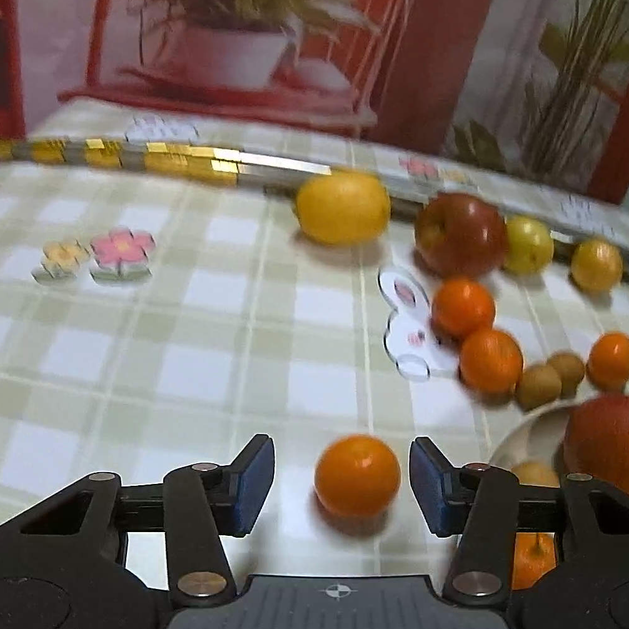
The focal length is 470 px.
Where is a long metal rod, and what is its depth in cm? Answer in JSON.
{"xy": [160, 154], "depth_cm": 33.0}
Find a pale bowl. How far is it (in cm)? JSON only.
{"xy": [521, 440], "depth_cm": 21.2}
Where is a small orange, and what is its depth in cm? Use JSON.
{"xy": [357, 474], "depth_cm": 17.1}
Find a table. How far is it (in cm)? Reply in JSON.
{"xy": [98, 351], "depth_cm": 22.0}
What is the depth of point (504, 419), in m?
0.250
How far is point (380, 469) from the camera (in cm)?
17.5
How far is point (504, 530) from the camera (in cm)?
7.5
